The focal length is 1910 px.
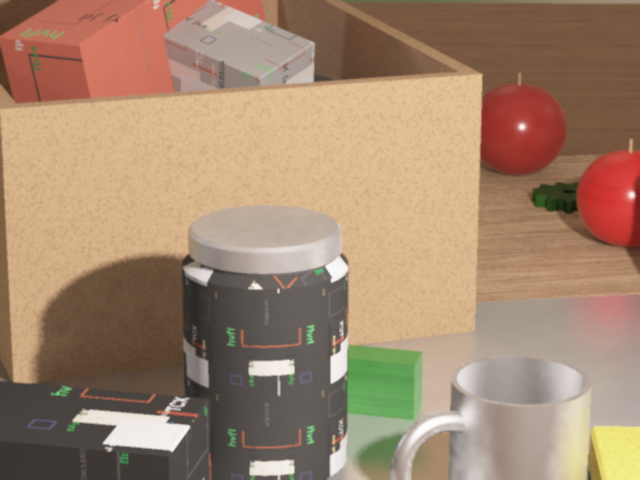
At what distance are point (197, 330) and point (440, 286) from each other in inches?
10.83

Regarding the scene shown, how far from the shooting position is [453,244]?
121.4 cm

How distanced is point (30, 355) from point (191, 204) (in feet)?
0.434

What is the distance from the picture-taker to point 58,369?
1.152m

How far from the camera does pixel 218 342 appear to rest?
0.975 m

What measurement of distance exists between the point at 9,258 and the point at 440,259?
27.5 cm

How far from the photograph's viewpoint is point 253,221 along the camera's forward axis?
1.002m

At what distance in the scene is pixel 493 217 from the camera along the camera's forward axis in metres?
1.481

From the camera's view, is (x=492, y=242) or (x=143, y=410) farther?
(x=492, y=242)

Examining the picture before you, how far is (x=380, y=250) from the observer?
119.9 cm

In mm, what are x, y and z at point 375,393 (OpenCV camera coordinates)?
(32, 88, 1098)

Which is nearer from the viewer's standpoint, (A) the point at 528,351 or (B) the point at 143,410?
(B) the point at 143,410

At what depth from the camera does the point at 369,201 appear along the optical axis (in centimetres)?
118.7

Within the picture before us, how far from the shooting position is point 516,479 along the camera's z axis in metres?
0.911

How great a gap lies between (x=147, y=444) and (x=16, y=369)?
0.901 feet

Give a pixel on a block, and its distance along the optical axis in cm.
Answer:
[384,382], 109.4 cm

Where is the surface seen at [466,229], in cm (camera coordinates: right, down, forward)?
(9.3, -0.7, 121.4)

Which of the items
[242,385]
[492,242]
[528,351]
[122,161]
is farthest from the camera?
[492,242]
